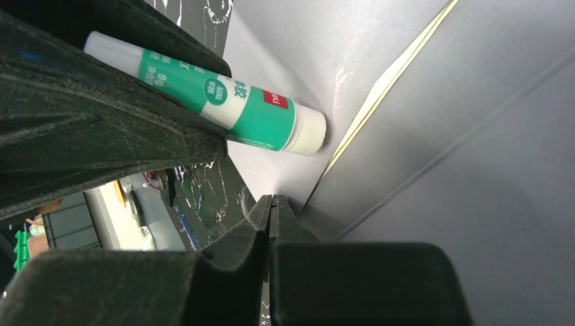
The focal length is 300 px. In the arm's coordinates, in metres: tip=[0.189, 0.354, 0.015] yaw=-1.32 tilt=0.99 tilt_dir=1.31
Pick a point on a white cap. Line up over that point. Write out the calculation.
White cap: pixel (119, 53)
Where the gripper would land: (280, 197)
Error right in the image ≈ 0.019 m, after correcting for the viewing angle (in raw pixels, the point is left of the landing spot)
Error up in the image ≈ 0.075 m
Image right, in the arm's axes = (cos(yaw), sin(yaw)) = (cos(-1.32), sin(-1.32)) = (0.248, -0.969)
Image up, in the arm's axes = (-sin(yaw), cos(yaw)) = (0.969, 0.248)
Move = error right × image right + error up × image up = 0.019 × (0.248, -0.969) + 0.075 × (0.969, 0.248) = (0.077, 0.000) m
New position = tip + move = (0.189, 0.354) + (0.077, 0.000) = (0.266, 0.354) m
Distance to move = √(0.077² + 0.000²) = 0.077 m
Already lined up (within 0.02 m)? 0.077 ≥ 0.02, so no
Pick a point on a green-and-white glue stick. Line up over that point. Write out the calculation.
Green-and-white glue stick: pixel (268, 122)
Where the gripper would land: (280, 197)
Error right in the image ≈ 0.031 m, after correcting for the viewing angle (in raw pixels, the point is left of the landing spot)
Error up in the image ≈ 0.053 m
Image right, in the arm's axes = (cos(yaw), sin(yaw)) = (cos(-1.32), sin(-1.32)) = (0.248, -0.969)
Image up, in the arm's axes = (-sin(yaw), cos(yaw)) = (0.969, 0.248)
Move = error right × image right + error up × image up = 0.031 × (0.248, -0.969) + 0.053 × (0.969, 0.248) = (0.059, -0.017) m
New position = tip + move = (0.189, 0.354) + (0.059, -0.017) = (0.248, 0.337) m
Distance to move = √(0.059² + (-0.017)²) = 0.061 m
Already lined up (within 0.02 m)? 0.061 ≥ 0.02, so no
